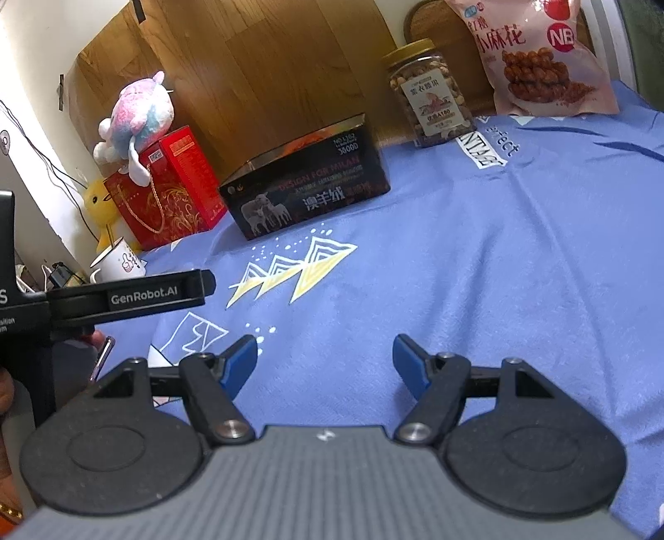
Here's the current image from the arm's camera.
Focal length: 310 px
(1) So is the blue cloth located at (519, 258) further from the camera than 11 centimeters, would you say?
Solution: yes
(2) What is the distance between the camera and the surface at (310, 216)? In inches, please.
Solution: 14.8
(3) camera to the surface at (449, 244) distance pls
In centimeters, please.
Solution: 22.1
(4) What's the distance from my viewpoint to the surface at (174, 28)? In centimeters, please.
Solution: 41.0
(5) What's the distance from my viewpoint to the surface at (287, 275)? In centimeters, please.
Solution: 29.5
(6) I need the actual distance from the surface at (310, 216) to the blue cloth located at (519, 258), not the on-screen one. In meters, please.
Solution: 0.254
